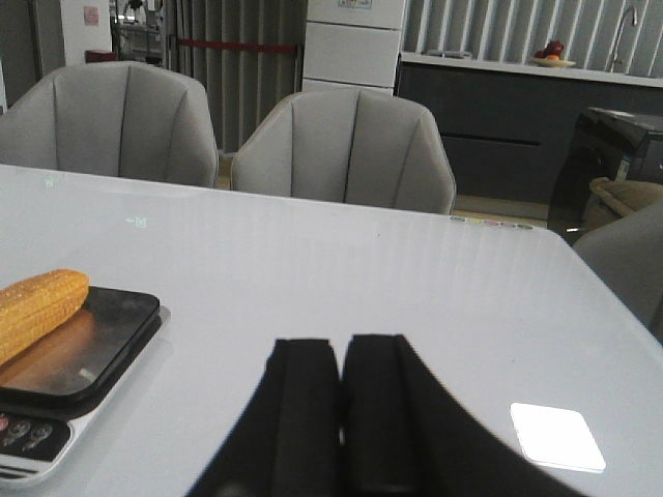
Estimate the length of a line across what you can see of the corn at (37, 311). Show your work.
Real size ~ 4.4 cm
Edges: (17, 282), (51, 331)
Apparent size = sqrt((51 - 17)**2 + (331 - 282)**2) = 60 px
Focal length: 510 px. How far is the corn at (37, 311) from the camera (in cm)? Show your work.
Distance from the camera = focal length * real size / apparent size = 510 * 4.4 / 60 = 37.4 cm
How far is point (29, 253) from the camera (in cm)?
61.0
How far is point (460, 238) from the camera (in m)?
0.791
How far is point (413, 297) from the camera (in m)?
0.594
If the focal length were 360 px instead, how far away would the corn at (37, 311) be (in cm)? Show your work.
Distance from the camera = focal length * real size / apparent size = 360 * 4.4 / 60 = 26.4 cm
